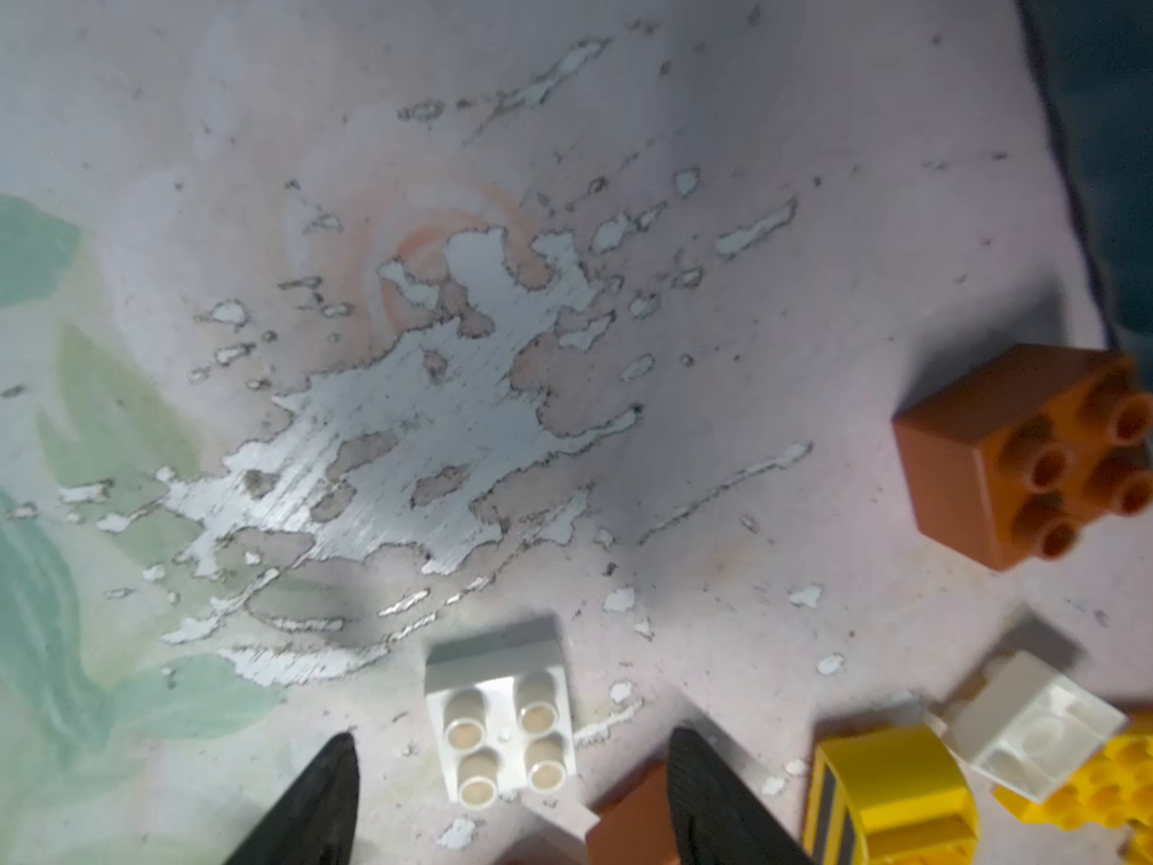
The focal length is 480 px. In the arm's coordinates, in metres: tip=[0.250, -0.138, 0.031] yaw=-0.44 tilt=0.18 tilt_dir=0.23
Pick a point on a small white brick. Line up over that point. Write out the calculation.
Small white brick: pixel (499, 737)
Spot straight below the gripper: (499, 684)
Offset right in the image ≈ 0.000 m
Offset up in the image ≈ -0.013 m
Image right, in the arm's axes = (cos(yaw), sin(yaw)) = (cos(-0.44), sin(-0.44)) = (0.905, -0.426)
Image up, in the arm's axes = (-sin(yaw), cos(yaw)) = (0.426, 0.905)
Move = offset right * image right + offset up * image up = 0.000 * (0.905, -0.426) + (-0.013) * (0.426, 0.905) = (-0.006, -0.012) m
Target = tip + move = (0.250, -0.138) + (-0.006, -0.012) = (0.244, -0.150) m
Length of the move = sqrt((-0.006)^2 + (-0.012)^2) = 0.013 m
Lined up already (within 0.02 m)? 0.013 < 0.02, so yes
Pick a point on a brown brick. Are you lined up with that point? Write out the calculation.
Brown brick: pixel (1027, 456)
Spot straight below the gripper: (499, 684)
Offset right in the image ≈ 0.096 m
Offset up in the image ≈ 0.051 m
Image right, in the arm's axes = (cos(yaw), sin(yaw)) = (cos(-0.44), sin(-0.44)) = (0.905, -0.426)
Image up, in the arm's axes = (-sin(yaw), cos(yaw)) = (0.426, 0.905)
Move = offset right * image right + offset up * image up = 0.096 * (0.905, -0.426) + 0.051 * (0.426, 0.905) = (0.109, 0.005) m
Target = tip + move = (0.250, -0.138) + (0.109, 0.005) = (0.359, -0.133) m
Length of the move = sqrt(0.109^2 + 0.005^2) = 0.109 m
Lined up (within 0.02 m)? 0.109 >= 0.02, so no
